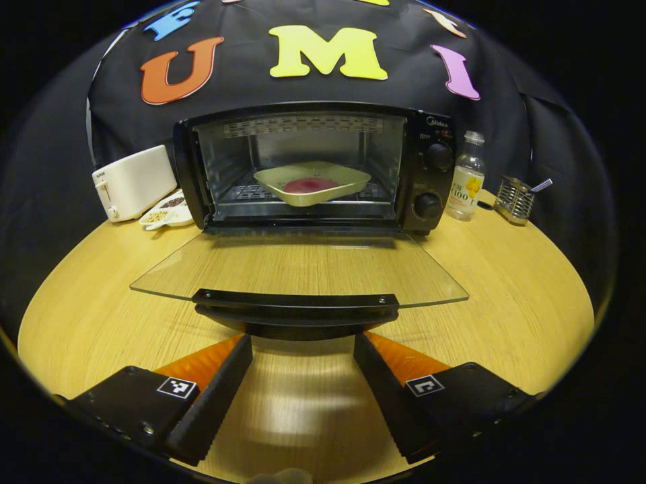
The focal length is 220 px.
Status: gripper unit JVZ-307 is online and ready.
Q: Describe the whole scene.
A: A black toaster oven stands on a light wooden table with its glass door folded down and a shallow tray holding something reddish inside. A white appliance and a dish with small items are on the left, while a clear bottle and a metal holder are on the right. Colorful letters hang on the dark backdrop, and two gripper fingers with orange parts reach in from below.
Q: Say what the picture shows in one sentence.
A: A robot gripper faces an open black toaster oven with a tray inside, set on a wooden table among other kitchen items.
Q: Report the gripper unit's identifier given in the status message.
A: The gripper unit's identifier is JVZ-307.
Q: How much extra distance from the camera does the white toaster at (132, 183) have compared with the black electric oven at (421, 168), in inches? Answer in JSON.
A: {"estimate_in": 3.8}
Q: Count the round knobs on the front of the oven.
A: There are two round knobs.
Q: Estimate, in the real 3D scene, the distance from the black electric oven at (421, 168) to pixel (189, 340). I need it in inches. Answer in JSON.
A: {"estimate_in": 11.8}
